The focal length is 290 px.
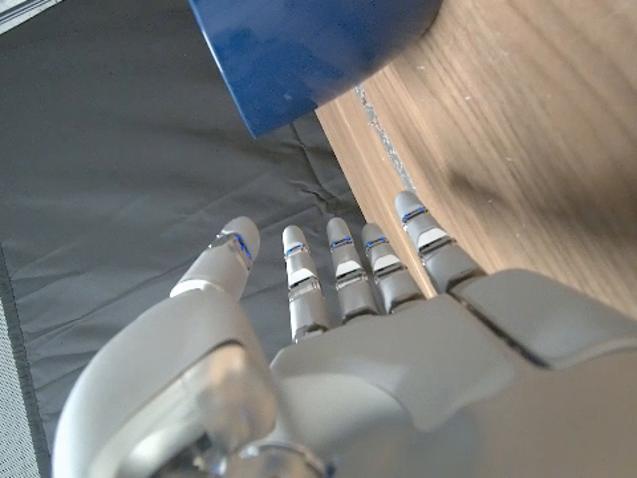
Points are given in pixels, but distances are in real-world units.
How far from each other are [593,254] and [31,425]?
3.139 ft

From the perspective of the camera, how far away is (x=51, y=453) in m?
0.60

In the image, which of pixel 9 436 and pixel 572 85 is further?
pixel 9 436

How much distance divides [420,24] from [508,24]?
4.3 cm

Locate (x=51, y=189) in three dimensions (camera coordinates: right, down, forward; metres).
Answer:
(-0.625, -0.106, 0.659)

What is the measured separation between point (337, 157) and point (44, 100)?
72.5 cm

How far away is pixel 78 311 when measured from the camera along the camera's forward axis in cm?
62.2

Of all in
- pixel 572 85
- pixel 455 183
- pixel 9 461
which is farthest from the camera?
pixel 9 461

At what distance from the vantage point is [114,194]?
63.8 centimetres

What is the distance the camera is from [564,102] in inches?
4.21

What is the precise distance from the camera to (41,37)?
70.2 centimetres

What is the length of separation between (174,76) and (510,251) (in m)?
0.72

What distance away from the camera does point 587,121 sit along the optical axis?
10.2 cm

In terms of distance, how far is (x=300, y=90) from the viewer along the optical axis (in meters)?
0.14

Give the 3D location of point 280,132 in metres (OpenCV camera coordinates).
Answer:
(-0.080, -0.201, 0.609)

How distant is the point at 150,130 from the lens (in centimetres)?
64.1

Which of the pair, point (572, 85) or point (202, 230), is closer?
point (572, 85)

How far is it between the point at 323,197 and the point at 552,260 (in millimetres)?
461

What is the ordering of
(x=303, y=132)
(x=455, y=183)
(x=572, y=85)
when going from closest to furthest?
(x=572, y=85) < (x=455, y=183) < (x=303, y=132)

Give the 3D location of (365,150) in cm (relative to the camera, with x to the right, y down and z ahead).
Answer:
(5.5, -9.7, 36.2)

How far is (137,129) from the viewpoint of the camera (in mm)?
646

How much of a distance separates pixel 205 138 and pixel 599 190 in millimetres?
646

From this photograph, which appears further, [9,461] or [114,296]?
[9,461]
